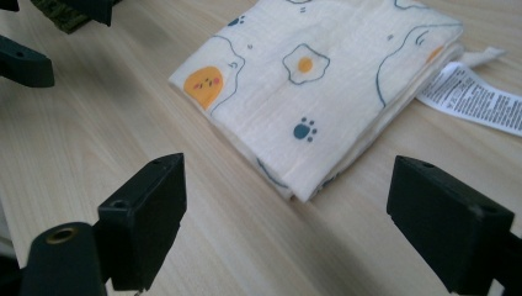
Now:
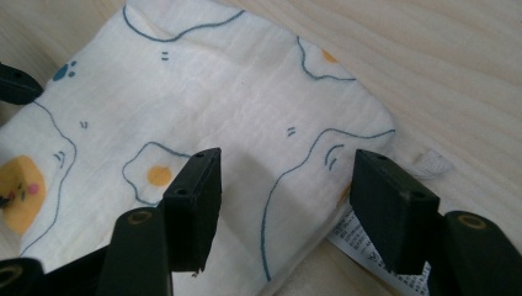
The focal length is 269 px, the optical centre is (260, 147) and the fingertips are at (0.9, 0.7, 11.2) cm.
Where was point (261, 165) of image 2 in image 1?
[371, 57]
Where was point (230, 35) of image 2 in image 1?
out of view
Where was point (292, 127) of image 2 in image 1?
[390, 34]
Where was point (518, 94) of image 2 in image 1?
out of view
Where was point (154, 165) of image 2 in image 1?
[304, 57]
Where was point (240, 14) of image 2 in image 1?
out of view
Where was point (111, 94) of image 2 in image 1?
[268, 30]
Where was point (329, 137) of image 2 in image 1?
[417, 30]
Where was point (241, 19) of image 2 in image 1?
out of view
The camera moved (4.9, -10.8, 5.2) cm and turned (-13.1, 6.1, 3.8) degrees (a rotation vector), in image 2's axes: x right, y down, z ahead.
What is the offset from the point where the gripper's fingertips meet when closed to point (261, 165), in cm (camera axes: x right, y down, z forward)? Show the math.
In image 1: (371, 57)
Lens distortion: small
Corrected for the turn = (371, 57) rotated by (13.1, -6.1, -3.8) degrees = (340, -20)
Shift in y = -20 − 165 = -185 px
Pixels from centre = -20 − 147 = -167 px
Depth = (focal length × move down − pixels from centre × move ahead) ÷ shift = (269 × (-10.8) − (-167) × 5.2) ÷ (-185) = (-2905.2 − (-868.4)) ÷ (-185) = -2036.8 ÷ (-185) = 11.0 cm
Right of the camera = (x − centre x) × depth ÷ focal length = (261 − 260) × 11.0 ÷ 269 = 0.0 cm
Down from the camera = (y − centre y) × depth ÷ focal length = (165 − 147) × 11.0 ÷ 269 = 0.7 cm
From the fingertips = (right, down, depth) − fingertips = (0.0, 0.7, 11.0) − (0.9, 0.7, 11.2) = (-0.9, 0.0, -0.2) cm
Between the fingers? yes
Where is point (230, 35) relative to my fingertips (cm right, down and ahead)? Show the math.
In image 1: out of view, so can't triangulate
Depth by eye ≈ 11.6 cm
Right of the camera = (x − centre x) × depth ÷ focal length = (230 − 260) × 11.6 ÷ 269 = -1.3 cm
Down from the camera = (y − centre y) × depth ÷ focal length = (35 − 147) × 11.6 ÷ 269 = -4.8 cm
From the fingertips = (right, down, depth) − fingertips = (-1.3, -4.8, 11.6) − (0.9, 0.7, 11.2) = (-2.2, -5.5, 0.4) cm
Between the fingers? no
